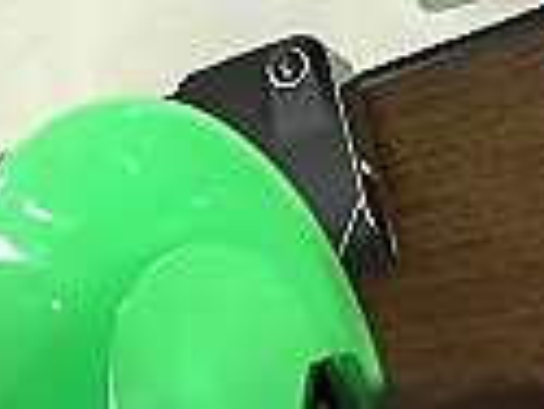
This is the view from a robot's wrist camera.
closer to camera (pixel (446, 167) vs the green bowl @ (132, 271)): The green bowl @ (132, 271)
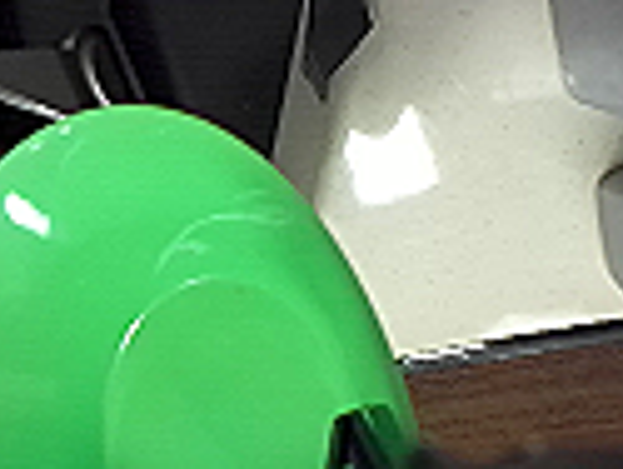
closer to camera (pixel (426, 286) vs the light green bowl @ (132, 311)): The light green bowl @ (132, 311)
